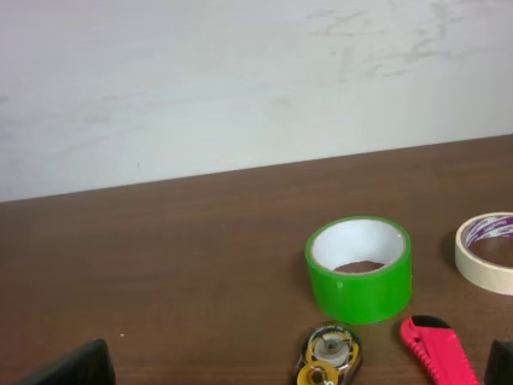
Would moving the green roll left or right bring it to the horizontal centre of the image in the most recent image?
left
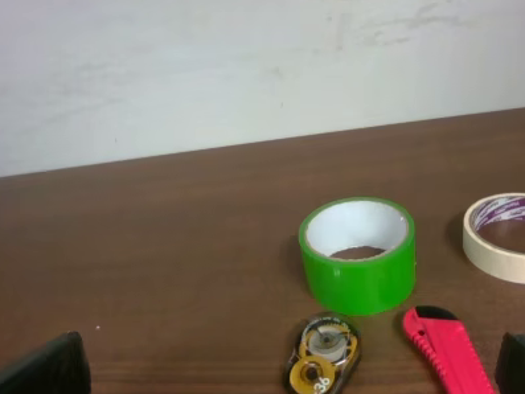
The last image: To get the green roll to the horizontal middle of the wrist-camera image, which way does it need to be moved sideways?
left
